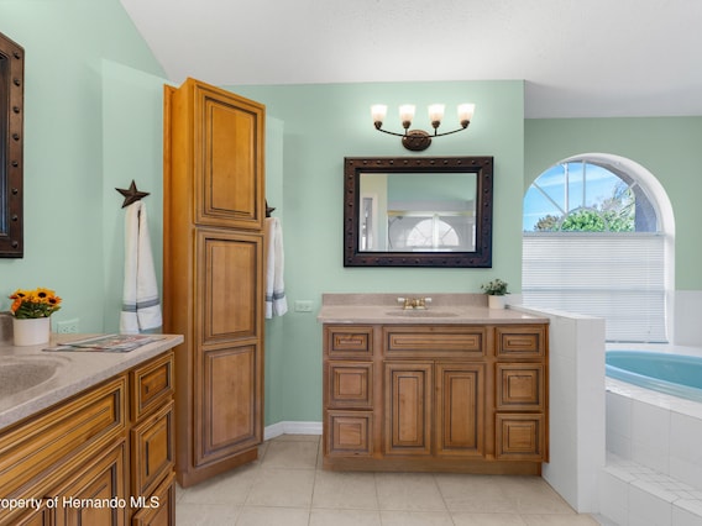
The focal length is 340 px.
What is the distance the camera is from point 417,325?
207cm

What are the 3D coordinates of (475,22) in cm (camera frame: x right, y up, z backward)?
(74, 144, -210)

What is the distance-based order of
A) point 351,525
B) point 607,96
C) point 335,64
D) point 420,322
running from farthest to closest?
point 607,96 > point 335,64 > point 420,322 > point 351,525

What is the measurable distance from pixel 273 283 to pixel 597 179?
326 centimetres

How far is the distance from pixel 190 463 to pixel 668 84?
4.18 meters

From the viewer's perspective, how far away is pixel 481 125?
2.65 metres

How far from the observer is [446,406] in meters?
2.06

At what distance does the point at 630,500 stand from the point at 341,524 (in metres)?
1.39

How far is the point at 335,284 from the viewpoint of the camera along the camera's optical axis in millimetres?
2643

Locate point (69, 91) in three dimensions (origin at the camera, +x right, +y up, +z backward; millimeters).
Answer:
(-1369, 831, -1598)

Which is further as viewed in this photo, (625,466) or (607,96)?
(607,96)

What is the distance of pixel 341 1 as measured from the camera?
194cm

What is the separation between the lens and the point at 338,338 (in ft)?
6.75

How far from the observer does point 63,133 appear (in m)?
1.56

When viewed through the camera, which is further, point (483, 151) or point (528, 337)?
point (483, 151)

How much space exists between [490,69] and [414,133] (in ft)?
2.23

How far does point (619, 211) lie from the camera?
346 cm

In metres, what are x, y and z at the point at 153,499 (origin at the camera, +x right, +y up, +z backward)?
(-0.71, -0.85, -1.19)

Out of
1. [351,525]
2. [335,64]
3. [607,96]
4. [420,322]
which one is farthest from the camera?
[607,96]

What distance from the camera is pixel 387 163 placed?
8.56 ft

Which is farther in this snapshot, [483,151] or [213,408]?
[483,151]

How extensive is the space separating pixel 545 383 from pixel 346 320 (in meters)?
1.22

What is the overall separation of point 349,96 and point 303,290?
5.02 feet
